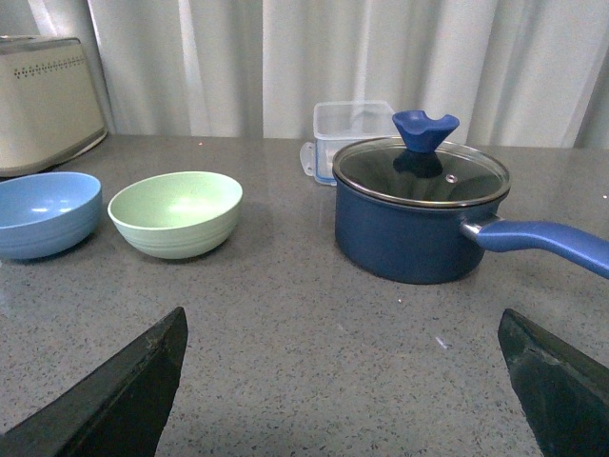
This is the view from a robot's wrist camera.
right of the claw: the green bowl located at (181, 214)?
Nope.
How far forward until the jaws are level with the green bowl? Roughly is fine.
31 cm from the fingertips.
